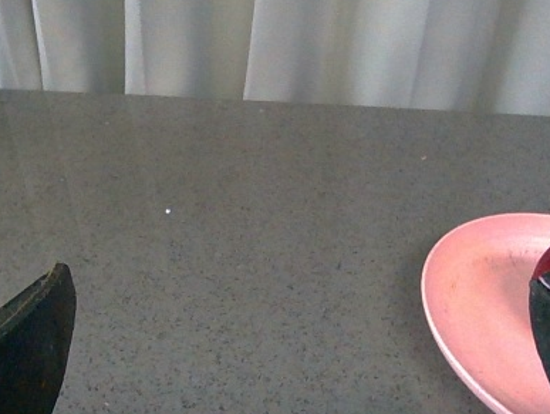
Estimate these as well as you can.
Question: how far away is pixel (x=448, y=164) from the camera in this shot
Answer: 60.9 cm

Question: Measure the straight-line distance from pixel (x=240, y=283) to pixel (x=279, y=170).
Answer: 17.8 cm

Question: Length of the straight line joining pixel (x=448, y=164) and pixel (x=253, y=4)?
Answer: 29.0 cm

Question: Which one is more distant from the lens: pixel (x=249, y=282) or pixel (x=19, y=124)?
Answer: pixel (x=19, y=124)

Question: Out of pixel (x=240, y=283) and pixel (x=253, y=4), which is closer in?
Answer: pixel (x=240, y=283)

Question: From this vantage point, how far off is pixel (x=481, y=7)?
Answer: 64.5 cm

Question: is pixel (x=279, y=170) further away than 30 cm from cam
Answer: yep

